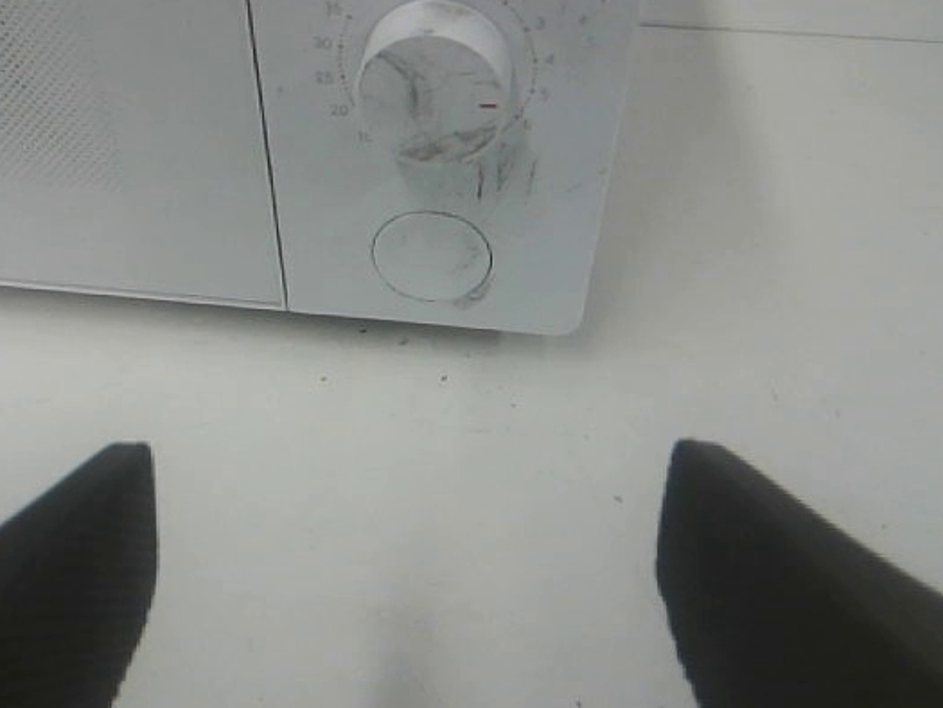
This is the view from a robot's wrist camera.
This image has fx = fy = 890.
To grasp the round button at column 431, row 257, what opening width is needed?
Options: 6.2 cm | 3.5 cm | 1.9 cm
=> 3.5 cm
Looking at this photo, what's the depth of the round button at column 431, row 257?
Options: 26.4 cm | 6.8 cm | 13.4 cm
=> 26.4 cm
